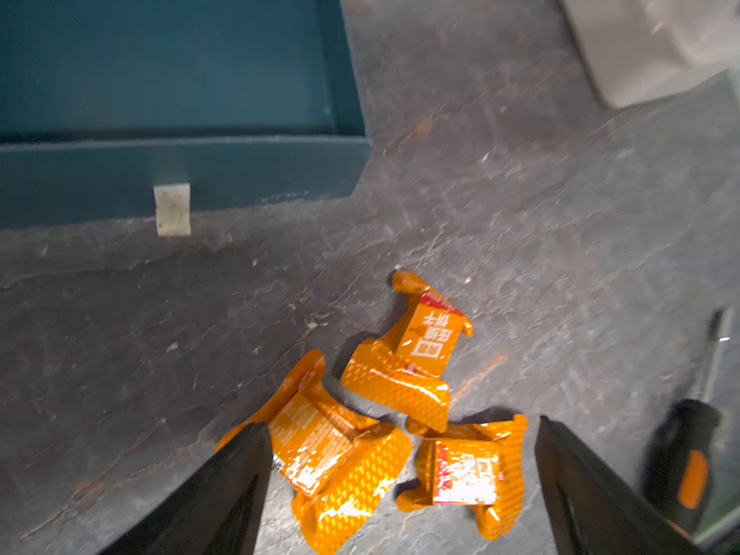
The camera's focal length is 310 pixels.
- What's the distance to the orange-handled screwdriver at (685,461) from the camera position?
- 21.5 centimeters
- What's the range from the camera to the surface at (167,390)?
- 17.4 centimeters
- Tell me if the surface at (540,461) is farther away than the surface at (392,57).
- no
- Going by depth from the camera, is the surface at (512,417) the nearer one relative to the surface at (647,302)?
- yes
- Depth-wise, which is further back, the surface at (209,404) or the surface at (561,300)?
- the surface at (561,300)
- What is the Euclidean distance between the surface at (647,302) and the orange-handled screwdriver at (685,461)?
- 11.5 centimeters
